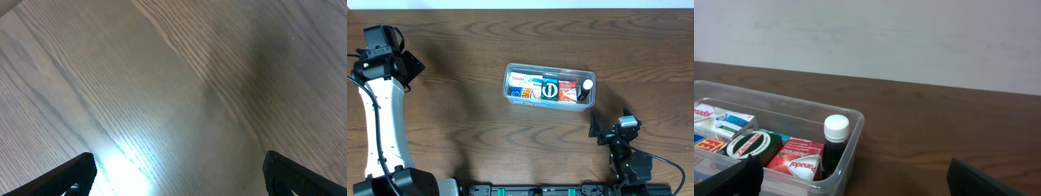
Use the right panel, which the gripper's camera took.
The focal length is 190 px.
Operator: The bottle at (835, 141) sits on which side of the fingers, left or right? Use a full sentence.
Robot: With the gripper as reference, the bottle at (835, 141) sits to the left.
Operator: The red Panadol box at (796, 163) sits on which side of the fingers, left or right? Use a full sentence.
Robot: With the gripper as reference, the red Panadol box at (796, 163) sits to the left.
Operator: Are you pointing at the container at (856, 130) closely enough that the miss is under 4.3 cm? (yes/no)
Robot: no
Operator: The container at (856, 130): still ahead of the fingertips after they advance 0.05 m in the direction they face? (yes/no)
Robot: yes
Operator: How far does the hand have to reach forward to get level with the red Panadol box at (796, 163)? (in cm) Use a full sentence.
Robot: Looking down the gripper's axis, the fingertips are behind the red Panadol box at (796, 163) by 12.6 cm.
